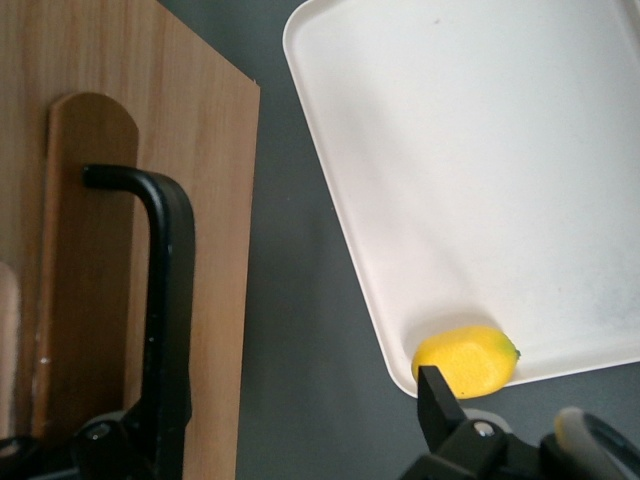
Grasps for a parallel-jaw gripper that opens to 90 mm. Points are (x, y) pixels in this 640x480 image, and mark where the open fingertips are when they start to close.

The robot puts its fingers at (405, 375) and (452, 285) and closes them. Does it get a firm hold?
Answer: No

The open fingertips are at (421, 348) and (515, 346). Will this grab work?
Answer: No

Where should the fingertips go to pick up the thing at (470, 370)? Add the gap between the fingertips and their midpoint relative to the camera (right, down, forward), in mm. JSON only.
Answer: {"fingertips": [[447, 384], [487, 308]], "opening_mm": 73, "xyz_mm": [117, 89, 317]}

